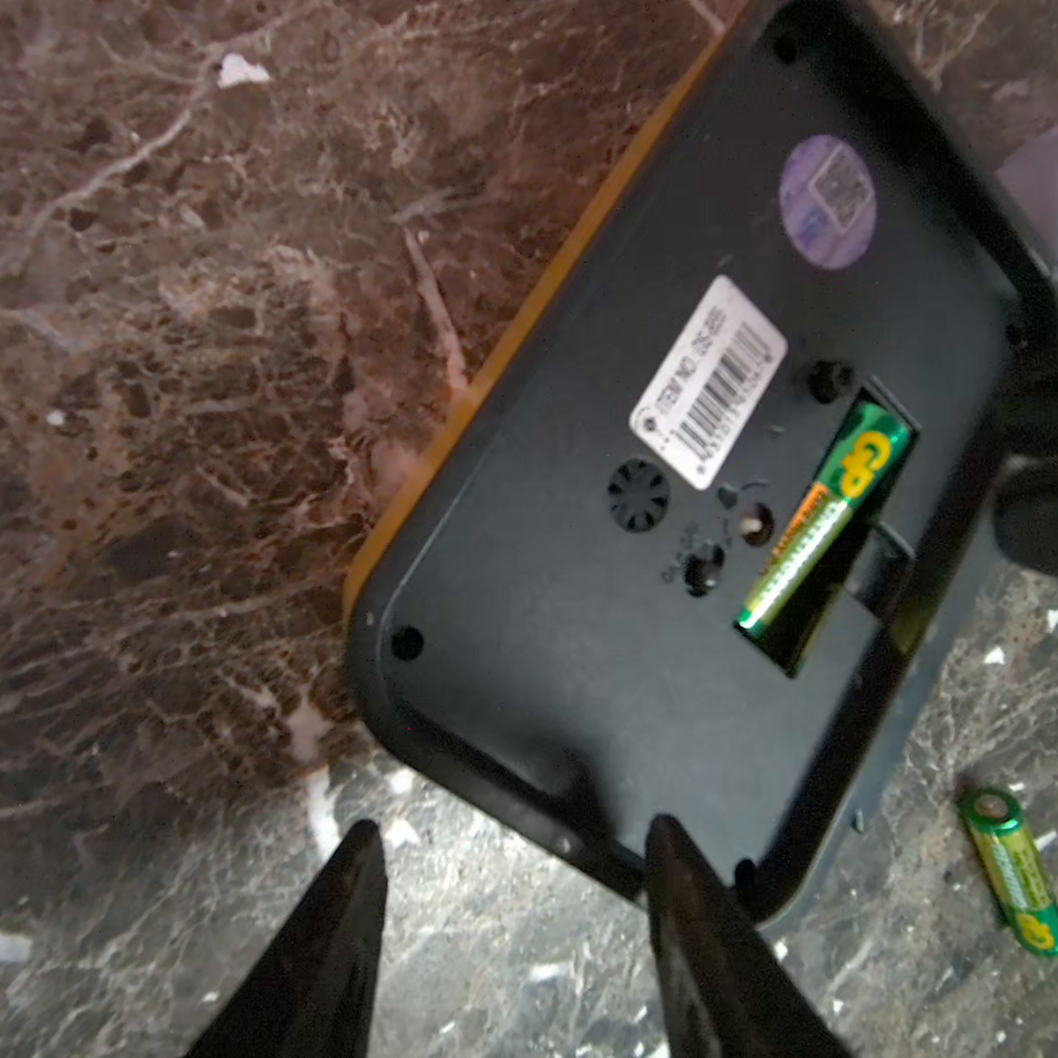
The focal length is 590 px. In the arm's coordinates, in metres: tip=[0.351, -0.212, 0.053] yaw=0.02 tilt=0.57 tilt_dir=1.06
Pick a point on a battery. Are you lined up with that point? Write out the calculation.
Battery: pixel (991, 809)
Spot straight below the gripper: (508, 849)
Offset right in the picture ~ 0.154 m
Offset up in the picture ~ -0.027 m, ignoring height (the point only appears above the landing spot because of the viewpoint)
Picture right, in the arm's axes = (cos(yaw), sin(yaw)) = (cos(0.02), sin(0.02)) = (1.000, 0.020)
Picture up, in the arm's axes = (-sin(yaw), cos(yaw)) = (-0.020, 1.000)
Move = offset right * picture right + offset up * picture up = 0.154 * (1.000, 0.020) + (-0.027) * (-0.020, 1.000) = (0.155, -0.024) m
Target = tip + move = (0.351, -0.212) + (0.155, -0.024) = (0.506, -0.236) m
Length of the move = sqrt(0.155**2 + (-0.024)**2) = 0.157 m
Lined up (within 0.02 m)? 0.157 >= 0.02, so no
